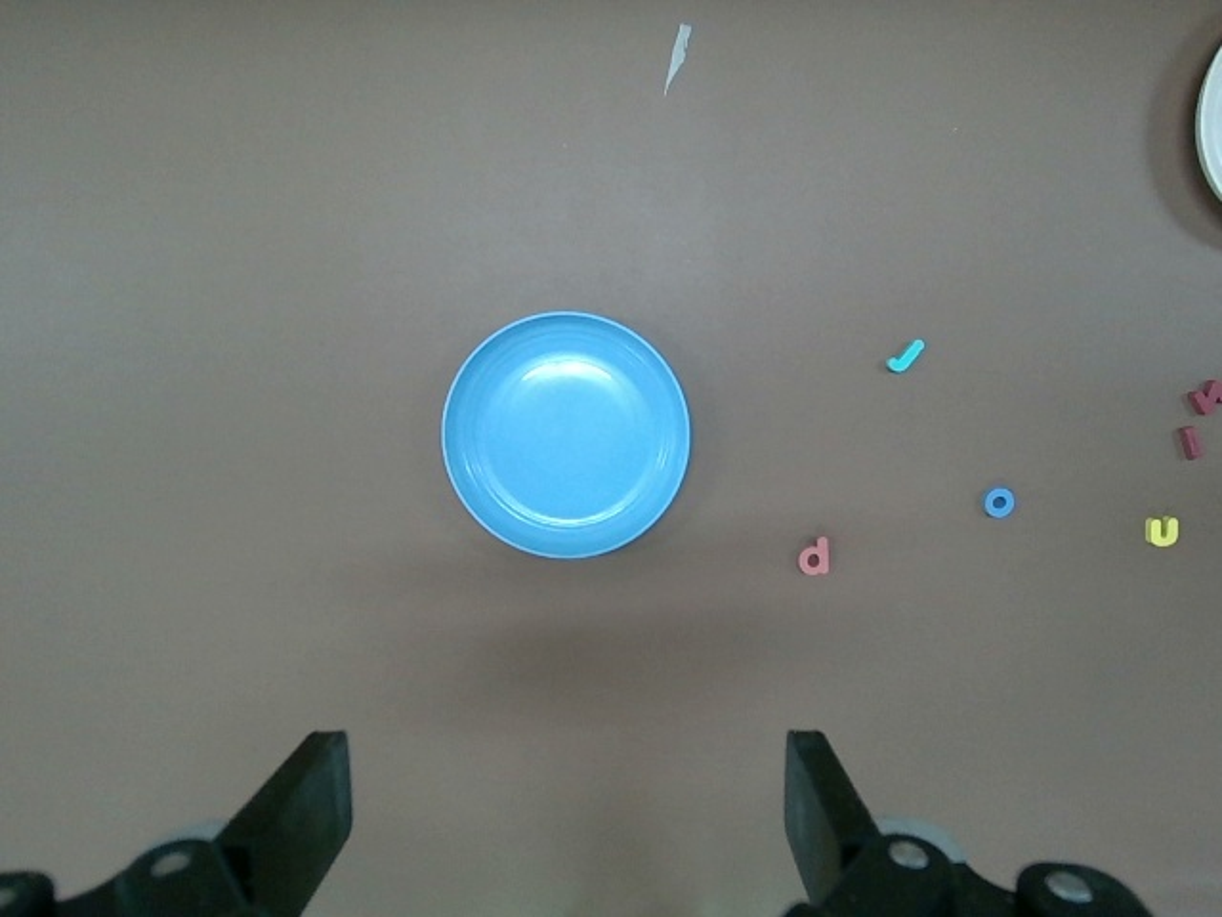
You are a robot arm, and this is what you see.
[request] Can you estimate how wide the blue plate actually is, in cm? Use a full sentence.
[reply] To fit around the blue plate, the fingers should spread 19.7 centimeters.
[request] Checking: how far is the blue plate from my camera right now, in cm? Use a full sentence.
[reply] Relative to the camera, the blue plate sits at a depth of 60.8 centimeters.
